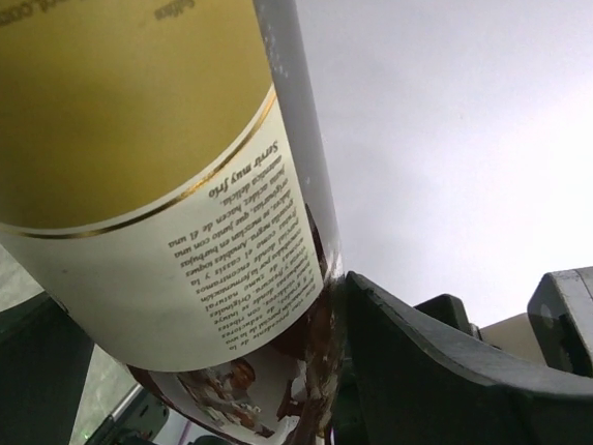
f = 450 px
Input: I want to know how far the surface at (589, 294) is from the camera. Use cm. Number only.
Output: 17.6
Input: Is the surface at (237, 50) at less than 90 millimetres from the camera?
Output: yep
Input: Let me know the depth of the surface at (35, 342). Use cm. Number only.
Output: 9.2
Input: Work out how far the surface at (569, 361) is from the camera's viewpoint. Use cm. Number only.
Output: 18.1
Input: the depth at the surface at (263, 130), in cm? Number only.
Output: 7.5
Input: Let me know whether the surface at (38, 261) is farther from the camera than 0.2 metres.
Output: nope
